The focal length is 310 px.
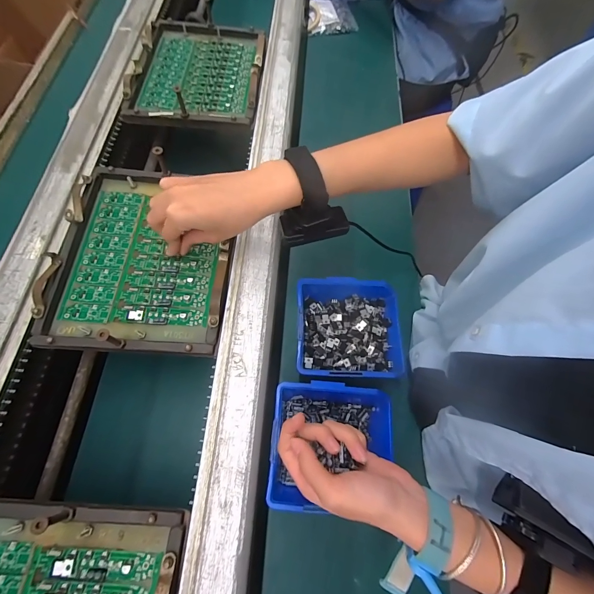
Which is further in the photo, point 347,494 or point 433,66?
point 433,66

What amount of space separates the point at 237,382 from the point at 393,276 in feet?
1.12

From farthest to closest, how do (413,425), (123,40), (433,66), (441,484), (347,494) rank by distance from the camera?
1. (433,66)
2. (123,40)
3. (413,425)
4. (441,484)
5. (347,494)

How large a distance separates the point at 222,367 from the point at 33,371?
0.19m

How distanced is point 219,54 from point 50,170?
0.31m

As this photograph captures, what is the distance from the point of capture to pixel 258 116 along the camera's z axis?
44.0 cm

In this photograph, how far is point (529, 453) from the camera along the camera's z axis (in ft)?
0.66

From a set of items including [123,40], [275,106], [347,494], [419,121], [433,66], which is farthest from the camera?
[433,66]

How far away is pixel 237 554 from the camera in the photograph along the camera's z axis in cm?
24.5

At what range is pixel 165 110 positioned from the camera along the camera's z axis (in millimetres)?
432

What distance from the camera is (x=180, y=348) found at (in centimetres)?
30.5

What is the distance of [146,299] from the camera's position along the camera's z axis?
1.089 ft

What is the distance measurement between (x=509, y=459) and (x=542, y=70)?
28.7cm

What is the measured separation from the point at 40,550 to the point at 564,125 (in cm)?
50.3

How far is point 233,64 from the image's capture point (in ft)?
1.59

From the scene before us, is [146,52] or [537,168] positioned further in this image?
[146,52]

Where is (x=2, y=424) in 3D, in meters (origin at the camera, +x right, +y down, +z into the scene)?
(-0.266, 0.115, 0.284)

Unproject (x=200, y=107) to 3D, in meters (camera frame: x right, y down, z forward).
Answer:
(-0.136, -0.268, 0.445)

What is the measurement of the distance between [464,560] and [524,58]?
2.35 m

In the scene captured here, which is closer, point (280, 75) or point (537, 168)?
point (537, 168)

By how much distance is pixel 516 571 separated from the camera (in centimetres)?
22.4

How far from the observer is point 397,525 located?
0.742 feet

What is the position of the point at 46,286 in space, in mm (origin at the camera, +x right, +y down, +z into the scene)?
(-250, -10, 314)
